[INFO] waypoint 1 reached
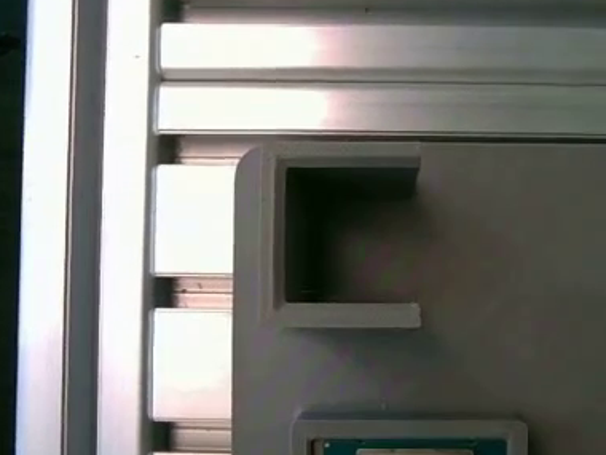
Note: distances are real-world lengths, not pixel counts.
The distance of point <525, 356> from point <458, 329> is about 0.8 inches.
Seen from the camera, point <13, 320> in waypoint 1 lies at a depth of 42.4 inches.
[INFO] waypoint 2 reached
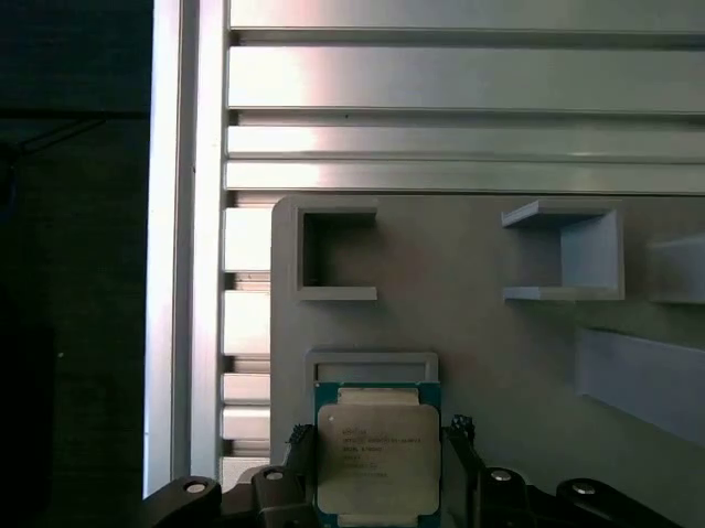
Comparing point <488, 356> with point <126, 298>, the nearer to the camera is point <488, 356>.
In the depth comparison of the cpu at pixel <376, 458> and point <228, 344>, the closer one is the cpu at pixel <376, 458>.
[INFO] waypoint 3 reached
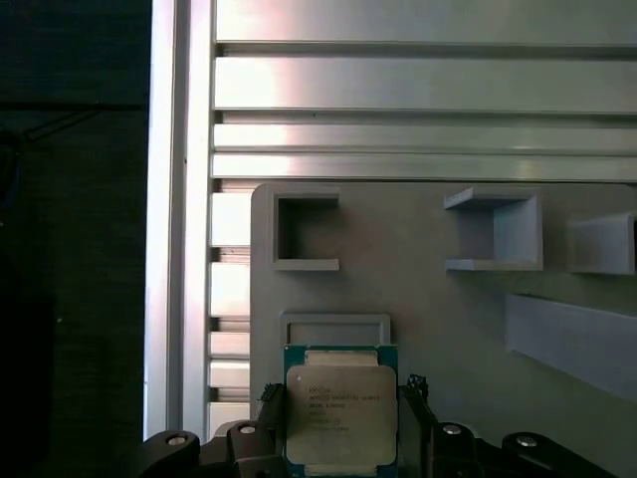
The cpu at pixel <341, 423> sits 6.0 inches from the camera.
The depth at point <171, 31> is 9.0 inches.
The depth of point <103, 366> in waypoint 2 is 41.2 inches.
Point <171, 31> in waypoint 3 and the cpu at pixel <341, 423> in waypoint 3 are 9.0 inches apart.
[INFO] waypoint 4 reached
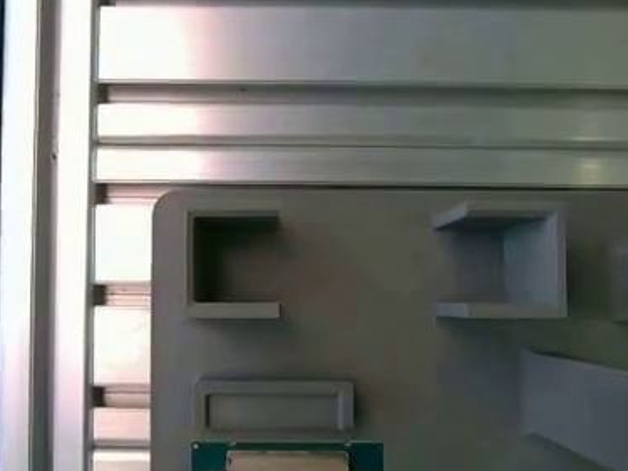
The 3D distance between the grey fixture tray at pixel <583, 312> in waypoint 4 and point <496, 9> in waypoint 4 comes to 4.9 inches.
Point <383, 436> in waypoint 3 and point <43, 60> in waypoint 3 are 54.5 inches apart.
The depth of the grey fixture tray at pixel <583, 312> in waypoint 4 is 10.4 inches.
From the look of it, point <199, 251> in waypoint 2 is 8.3 inches from the camera.
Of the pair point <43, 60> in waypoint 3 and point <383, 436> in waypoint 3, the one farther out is point <43, 60> in waypoint 3.
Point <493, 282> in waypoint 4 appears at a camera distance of 10.3 inches.
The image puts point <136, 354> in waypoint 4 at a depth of 9.9 inches.
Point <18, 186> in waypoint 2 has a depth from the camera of 42.4 inches.
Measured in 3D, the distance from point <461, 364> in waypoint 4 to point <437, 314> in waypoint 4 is 0.9 inches.
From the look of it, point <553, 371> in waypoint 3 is 8.5 inches from the camera.
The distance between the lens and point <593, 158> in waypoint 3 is 8.9 inches.
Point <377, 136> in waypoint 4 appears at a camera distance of 10.6 inches.
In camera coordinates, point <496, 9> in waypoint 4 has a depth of 10.9 inches.
